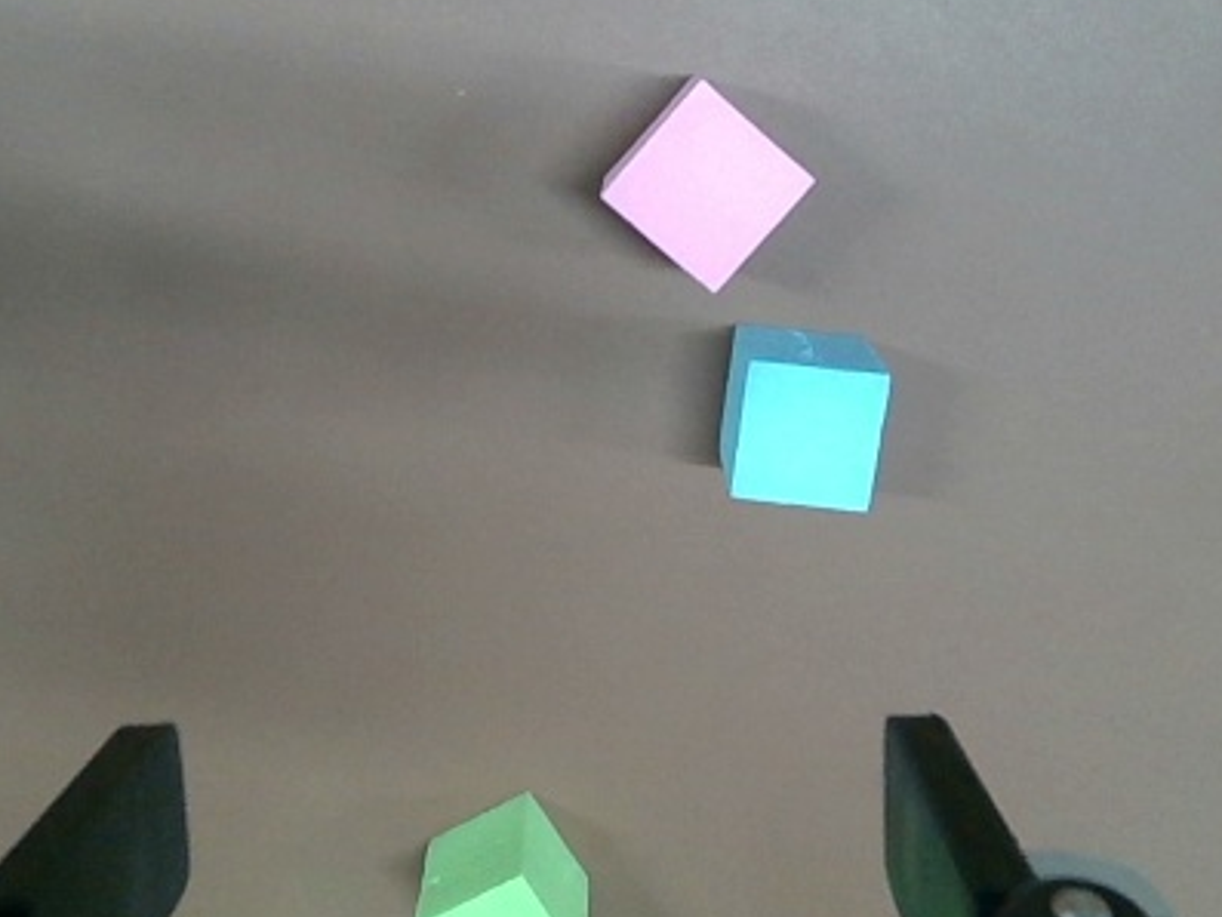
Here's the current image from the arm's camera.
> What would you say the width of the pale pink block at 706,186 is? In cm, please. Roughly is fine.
6 cm
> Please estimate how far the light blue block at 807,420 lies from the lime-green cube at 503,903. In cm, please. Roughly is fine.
27 cm
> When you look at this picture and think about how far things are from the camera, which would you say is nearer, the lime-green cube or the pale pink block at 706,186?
the pale pink block
